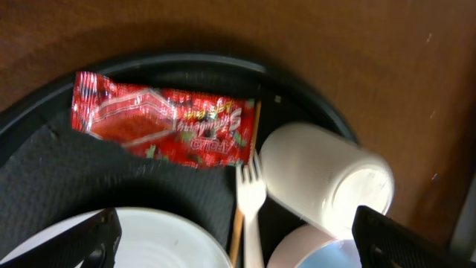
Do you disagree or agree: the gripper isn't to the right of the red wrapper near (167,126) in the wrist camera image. disagree
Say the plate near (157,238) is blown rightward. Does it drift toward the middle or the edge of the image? the middle
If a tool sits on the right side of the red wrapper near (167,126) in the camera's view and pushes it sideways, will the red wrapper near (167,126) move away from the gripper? yes
